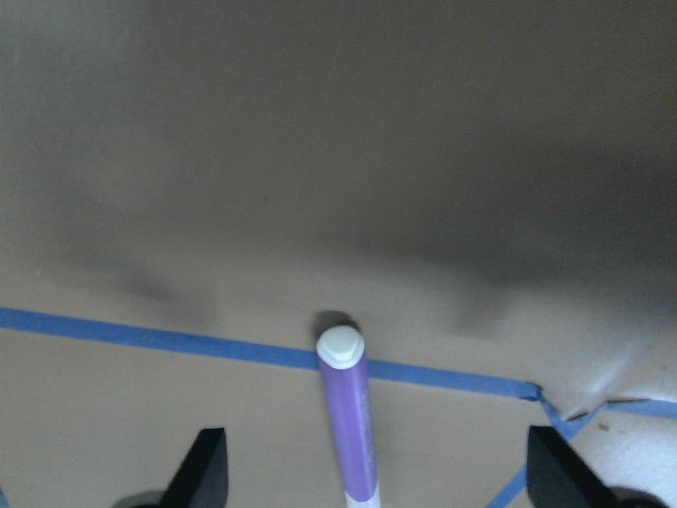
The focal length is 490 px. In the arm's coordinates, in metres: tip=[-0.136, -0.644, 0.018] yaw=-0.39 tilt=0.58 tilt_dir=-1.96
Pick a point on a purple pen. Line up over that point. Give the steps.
Purple pen: pixel (342, 354)
Where the gripper would land: (374, 369)
Gap right in the image ~ -0.012 m
Gap up in the image ~ 0.021 m
Image right, in the arm's axes = (cos(yaw), sin(yaw)) = (cos(-0.39), sin(-0.39)) = (0.925, -0.380)
Image up, in the arm's axes = (-sin(yaw), cos(yaw)) = (0.380, 0.925)
Move = gap right * image right + gap up * image up = -0.012 * (0.925, -0.380) + 0.021 * (0.380, 0.925) = (-0.003, 0.024) m
Goal = tip + move = (-0.136, -0.644) + (-0.003, 0.024) = (-0.139, -0.620) m
Length of the move = sqrt((-0.003)**2 + 0.024**2) = 0.024 m
Lined up before the move (within 0.02 m)? 0.024 >= 0.02, so no
